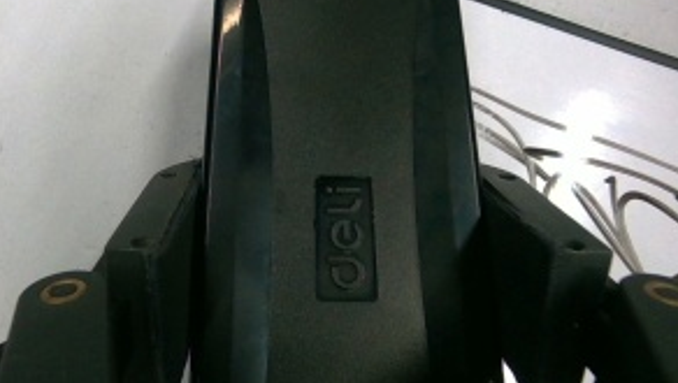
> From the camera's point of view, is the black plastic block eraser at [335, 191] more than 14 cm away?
no
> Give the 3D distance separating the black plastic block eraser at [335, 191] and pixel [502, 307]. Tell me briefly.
3.0 cm
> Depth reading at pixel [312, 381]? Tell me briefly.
7.1 cm.
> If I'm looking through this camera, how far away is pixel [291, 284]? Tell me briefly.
About 7.4 cm.
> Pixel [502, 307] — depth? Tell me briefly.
It's roughly 7.8 cm from the lens.
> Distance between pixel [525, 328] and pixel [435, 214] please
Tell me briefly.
It's about 2.0 cm.
